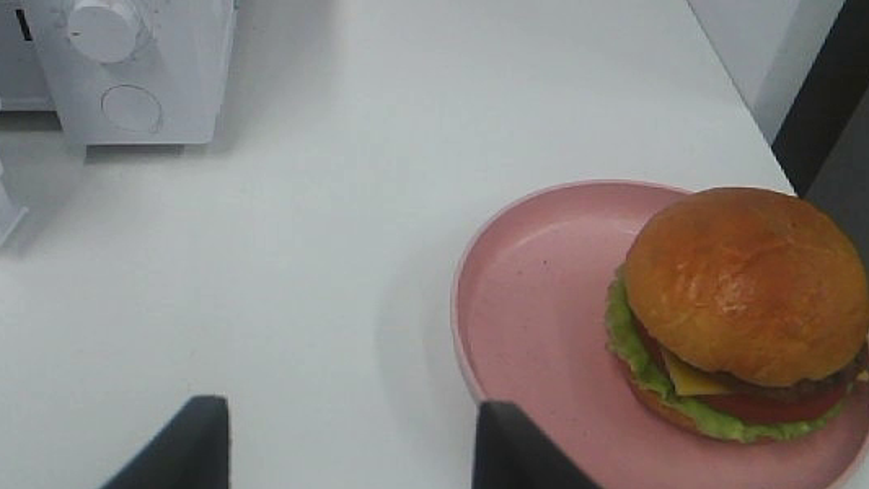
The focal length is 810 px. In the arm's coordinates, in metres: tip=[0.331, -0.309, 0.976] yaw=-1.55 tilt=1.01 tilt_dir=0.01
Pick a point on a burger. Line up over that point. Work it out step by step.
Burger: pixel (744, 310)
Where the gripper would land: below the picture
Offset right in the picture ≈ 0.164 m
Offset up in the picture ≈ 0.130 m
Picture right, in the arm's axes = (cos(yaw), sin(yaw)) = (cos(-1.55), sin(-1.55)) = (0.021, -1.000)
Picture up, in the arm's axes = (-sin(yaw), cos(yaw)) = (1.000, 0.021)
Move = offset right × picture right + offset up × picture up = 0.164 × (0.021, -1.000) + 0.130 × (1.000, 0.021) = (0.133, -0.161) m
Goal = tip + move = (0.331, -0.309) + (0.133, -0.161) = (0.464, -0.470) m
Length of the move = √(0.133² + (-0.161)²) = 0.209 m
Lined up before the move (within 0.02 m)? 0.209 ≥ 0.02, so no
